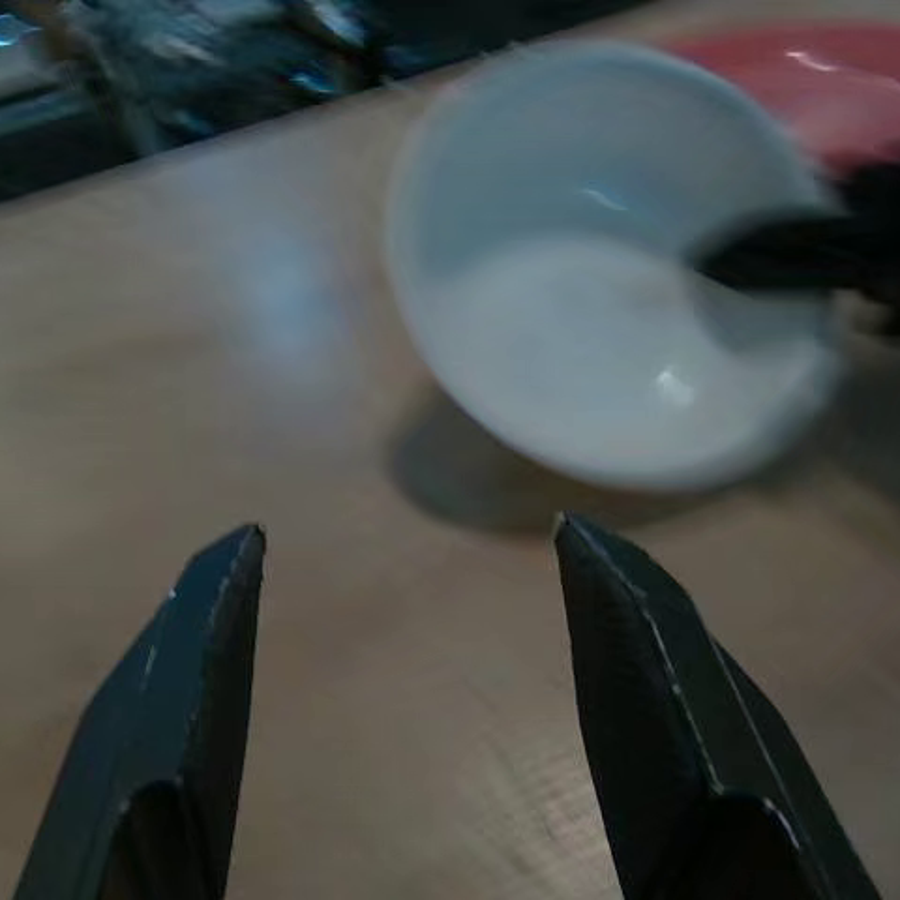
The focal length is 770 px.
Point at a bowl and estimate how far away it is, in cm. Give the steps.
Location: (597, 359)
Edges: (614, 42), (614, 486)
Span in the image = 486 − 42 = 444 px
Actual span ≈ 14.1 cm
Distance from the camera = focal length × actual span / span in the image = 770 × 14.1 / 444 = 24.5 cm
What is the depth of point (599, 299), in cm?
26.3
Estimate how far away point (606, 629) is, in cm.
8.4
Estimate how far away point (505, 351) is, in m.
0.255
